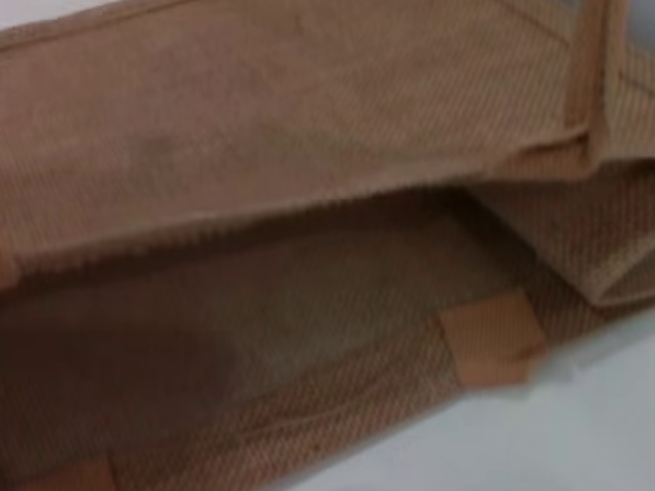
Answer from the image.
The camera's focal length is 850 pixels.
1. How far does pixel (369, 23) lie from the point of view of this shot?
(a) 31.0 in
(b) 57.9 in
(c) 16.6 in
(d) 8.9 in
c
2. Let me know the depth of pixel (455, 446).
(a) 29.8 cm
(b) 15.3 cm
a
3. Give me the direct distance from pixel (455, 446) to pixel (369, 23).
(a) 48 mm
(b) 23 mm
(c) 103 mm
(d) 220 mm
d
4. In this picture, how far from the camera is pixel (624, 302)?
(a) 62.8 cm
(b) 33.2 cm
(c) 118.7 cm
b
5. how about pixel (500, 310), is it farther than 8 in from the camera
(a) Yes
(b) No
a
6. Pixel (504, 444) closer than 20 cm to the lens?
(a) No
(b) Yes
a
